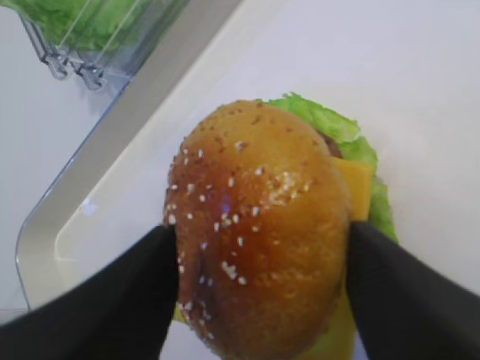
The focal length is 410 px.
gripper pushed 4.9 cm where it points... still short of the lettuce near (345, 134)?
yes
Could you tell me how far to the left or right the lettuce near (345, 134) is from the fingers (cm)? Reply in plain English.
Measured left/right from the fingertips, the lettuce near (345, 134) sits 3.7 cm right.
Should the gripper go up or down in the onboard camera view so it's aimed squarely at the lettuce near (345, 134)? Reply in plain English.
For the jaws to point directly at the lettuce near (345, 134), the camera frame direction is up.
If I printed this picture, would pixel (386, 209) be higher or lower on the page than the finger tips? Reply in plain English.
In the picture, pixel (386, 209) appears higher than the finger tips.
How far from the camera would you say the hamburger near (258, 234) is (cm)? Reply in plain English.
In camera coordinates, the hamburger near (258, 234) has a depth of 10.8 cm.
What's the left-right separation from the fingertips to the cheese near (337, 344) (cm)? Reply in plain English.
Seen from the wrist camera, the cheese near (337, 344) is offset from the fingertips by 2.8 cm right.
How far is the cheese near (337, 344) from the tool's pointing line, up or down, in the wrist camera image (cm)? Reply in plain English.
From the hand camera's perspective, the cheese near (337, 344) is offset from the gripper centerline by 4.0 cm down.
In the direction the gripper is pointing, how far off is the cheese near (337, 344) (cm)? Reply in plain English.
Ignoring sideways offset, the cheese near (337, 344) is ahead of the fingertips along the gripper's axis by 1.2 cm.
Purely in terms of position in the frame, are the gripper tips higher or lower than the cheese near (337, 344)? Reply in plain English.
The gripper tips are higher in the frame.
